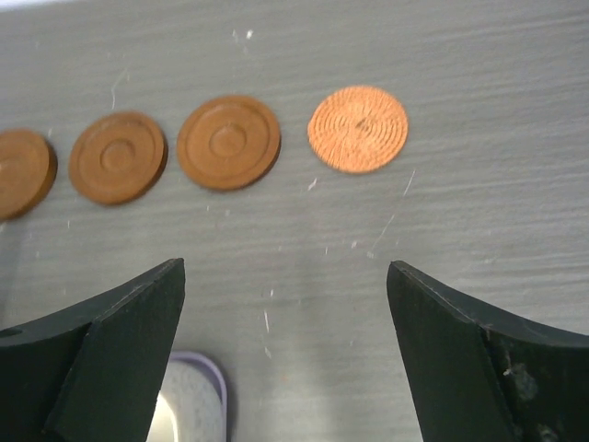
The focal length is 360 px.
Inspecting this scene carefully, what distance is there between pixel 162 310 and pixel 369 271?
0.751ft

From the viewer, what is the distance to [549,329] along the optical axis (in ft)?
0.26

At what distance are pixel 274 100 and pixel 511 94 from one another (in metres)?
0.24

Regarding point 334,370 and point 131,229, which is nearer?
point 334,370

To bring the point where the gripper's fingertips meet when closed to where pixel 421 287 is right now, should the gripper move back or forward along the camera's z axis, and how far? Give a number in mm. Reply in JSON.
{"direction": "back", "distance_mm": 40}

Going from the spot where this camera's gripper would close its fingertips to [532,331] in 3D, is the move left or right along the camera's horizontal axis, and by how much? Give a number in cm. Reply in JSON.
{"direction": "right", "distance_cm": 5.2}

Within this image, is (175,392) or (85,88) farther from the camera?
(85,88)

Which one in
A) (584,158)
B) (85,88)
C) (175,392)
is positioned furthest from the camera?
(85,88)

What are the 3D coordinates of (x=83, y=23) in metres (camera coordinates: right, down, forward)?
(-0.270, -0.264, 0.468)

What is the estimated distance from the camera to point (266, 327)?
1.043 ft

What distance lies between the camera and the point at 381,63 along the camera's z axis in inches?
15.25

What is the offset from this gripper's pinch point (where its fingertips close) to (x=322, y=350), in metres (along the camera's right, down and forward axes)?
(0.030, 0.088, 0.156)

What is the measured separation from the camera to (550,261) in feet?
0.99

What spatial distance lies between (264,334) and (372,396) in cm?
10.2

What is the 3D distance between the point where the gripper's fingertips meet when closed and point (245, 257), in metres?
0.20

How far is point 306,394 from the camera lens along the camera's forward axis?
0.30 m

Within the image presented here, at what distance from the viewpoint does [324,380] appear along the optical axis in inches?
11.74

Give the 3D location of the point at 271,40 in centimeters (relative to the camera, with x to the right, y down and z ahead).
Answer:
(-2.0, -21.5, 41.8)

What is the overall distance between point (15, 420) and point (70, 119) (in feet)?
1.46

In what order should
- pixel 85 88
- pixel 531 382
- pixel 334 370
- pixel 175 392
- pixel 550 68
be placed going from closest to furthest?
pixel 531 382
pixel 175 392
pixel 334 370
pixel 550 68
pixel 85 88

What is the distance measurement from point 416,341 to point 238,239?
25.0 centimetres

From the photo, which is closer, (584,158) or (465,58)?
(584,158)

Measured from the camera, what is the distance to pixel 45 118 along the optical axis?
42.6 centimetres

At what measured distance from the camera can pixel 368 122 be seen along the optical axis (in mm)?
360

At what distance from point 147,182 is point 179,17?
233mm

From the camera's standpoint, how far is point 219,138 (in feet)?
1.24

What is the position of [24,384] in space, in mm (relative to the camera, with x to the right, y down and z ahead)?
(-45, 27, 60)
